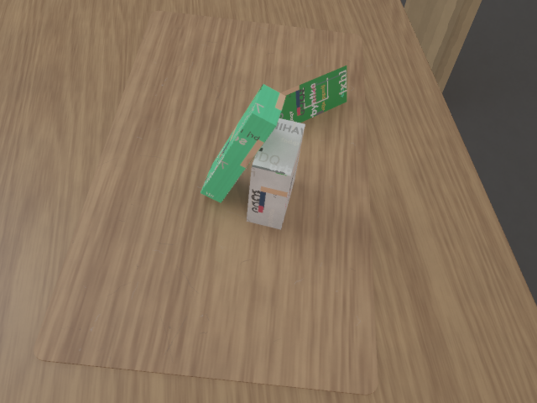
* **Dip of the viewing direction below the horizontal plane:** 52 degrees
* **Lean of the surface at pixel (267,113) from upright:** 70 degrees
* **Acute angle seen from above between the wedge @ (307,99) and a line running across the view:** 36 degrees
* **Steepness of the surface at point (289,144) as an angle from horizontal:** 0 degrees
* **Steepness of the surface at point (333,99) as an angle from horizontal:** 73 degrees
